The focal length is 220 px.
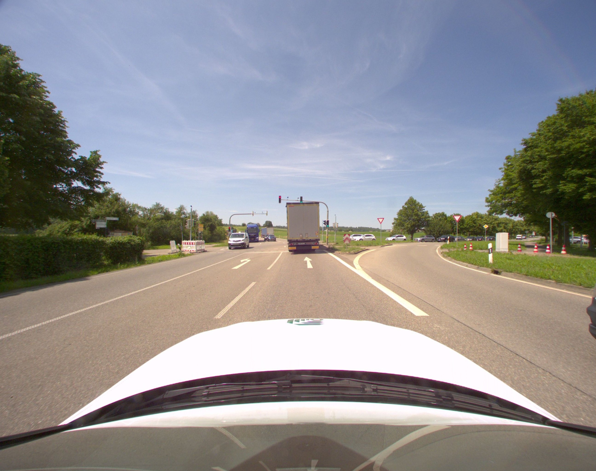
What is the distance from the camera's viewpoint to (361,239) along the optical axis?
41.1 m

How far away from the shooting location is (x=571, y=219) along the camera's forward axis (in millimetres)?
16874

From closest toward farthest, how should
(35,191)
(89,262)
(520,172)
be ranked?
(89,262)
(35,191)
(520,172)

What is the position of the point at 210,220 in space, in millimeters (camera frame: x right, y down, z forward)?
(-22696, -3283, 55458)

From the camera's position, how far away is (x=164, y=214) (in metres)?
36.5

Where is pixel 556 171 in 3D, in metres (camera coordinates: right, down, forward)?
(16.04, -3.87, 14.06)

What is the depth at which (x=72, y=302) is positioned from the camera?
5328 mm

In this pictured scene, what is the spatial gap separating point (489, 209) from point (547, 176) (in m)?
16.2

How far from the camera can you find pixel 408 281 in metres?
7.15

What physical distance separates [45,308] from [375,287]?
307 inches

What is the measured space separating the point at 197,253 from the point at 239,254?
4.82 meters

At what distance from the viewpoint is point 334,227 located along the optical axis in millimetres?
37383

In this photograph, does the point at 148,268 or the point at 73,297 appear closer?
the point at 73,297

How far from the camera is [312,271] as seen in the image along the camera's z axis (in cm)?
918

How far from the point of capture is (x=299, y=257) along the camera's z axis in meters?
14.7

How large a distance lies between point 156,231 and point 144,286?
30213 mm

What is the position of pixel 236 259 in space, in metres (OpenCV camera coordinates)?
(-4.27, 1.61, 14.53)

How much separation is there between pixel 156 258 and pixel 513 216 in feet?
135

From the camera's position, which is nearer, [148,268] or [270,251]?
[148,268]

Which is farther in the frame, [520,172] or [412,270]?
[520,172]

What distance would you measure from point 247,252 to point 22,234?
13.0 meters

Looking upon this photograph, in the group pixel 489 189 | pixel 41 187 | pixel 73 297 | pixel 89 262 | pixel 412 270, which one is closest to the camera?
pixel 73 297

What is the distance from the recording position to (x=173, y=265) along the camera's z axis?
12275mm
